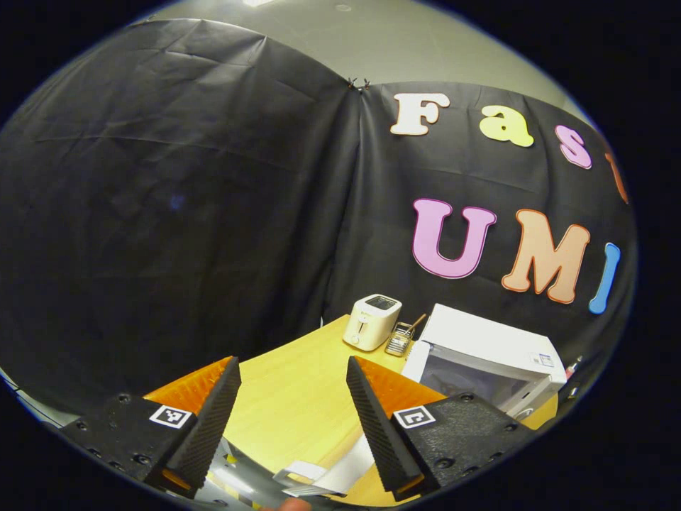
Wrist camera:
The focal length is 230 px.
Operator: the spot at (146, 140) further than 7.7 in from cam
Robot: yes
Operator: please estimate depth for the white toaster at (372, 321)
(Unit: inches) No need to be exact.
Robot: roughly 25 in
Operator: Does the spot at (182, 121) appear closer to the camera than the spot at (402, 162) in this picture?
Robot: yes
Operator: Judge whether the spot at (313, 238) lies more than 15 in away from the camera.
Robot: yes
Operator: Is the gap between the camera and the spot at (232, 143) smaller than 9 in?
Robot: no
Operator: The spot at (146, 140) is how far from the white toaster at (372, 321)? (Unit: inches) No need to be exact.
Robot: roughly 32 in
Operator: Range to the spot at (237, 287)? (Unit: inches) No need to be exact.
Robot: roughly 24 in
Operator: What's the distance to the spot at (292, 109) from the camera position? (Unit: inches) No need to be exact.
Robot: roughly 25 in
